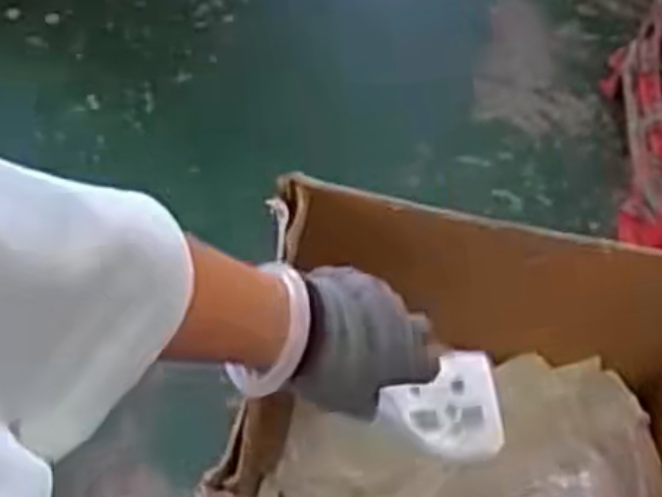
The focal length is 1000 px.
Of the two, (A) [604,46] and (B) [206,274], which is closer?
(B) [206,274]

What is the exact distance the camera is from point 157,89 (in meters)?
1.501

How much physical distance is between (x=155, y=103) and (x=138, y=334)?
1104 millimetres

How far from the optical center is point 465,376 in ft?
2.426

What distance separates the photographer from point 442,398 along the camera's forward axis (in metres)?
0.742

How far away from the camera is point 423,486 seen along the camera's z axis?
968 millimetres

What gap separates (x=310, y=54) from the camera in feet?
4.993

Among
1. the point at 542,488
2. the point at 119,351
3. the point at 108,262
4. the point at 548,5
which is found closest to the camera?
the point at 108,262

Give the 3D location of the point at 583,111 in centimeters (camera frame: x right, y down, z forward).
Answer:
(37.1, -20.0, 143.9)

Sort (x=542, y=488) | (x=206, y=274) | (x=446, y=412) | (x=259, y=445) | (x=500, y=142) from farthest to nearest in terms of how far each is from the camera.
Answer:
(x=500, y=142) > (x=259, y=445) > (x=542, y=488) > (x=446, y=412) > (x=206, y=274)

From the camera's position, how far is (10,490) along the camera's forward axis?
0.898 feet

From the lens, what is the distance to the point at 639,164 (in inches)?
49.67

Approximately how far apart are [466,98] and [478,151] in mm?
122

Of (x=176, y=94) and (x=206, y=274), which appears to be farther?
(x=176, y=94)

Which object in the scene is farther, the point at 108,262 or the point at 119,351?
the point at 119,351

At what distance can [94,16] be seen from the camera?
156.8 centimetres

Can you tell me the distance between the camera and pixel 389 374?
1.923 ft

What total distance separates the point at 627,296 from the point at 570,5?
32.95 inches

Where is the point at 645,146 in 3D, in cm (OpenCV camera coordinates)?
(40.2, -13.0, 125.1)

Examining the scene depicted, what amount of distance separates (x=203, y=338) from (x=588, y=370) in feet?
1.975

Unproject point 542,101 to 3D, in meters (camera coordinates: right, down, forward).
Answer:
(0.313, -0.216, 1.448)

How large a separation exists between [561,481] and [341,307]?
35.7 cm

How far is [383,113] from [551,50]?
0.286 meters
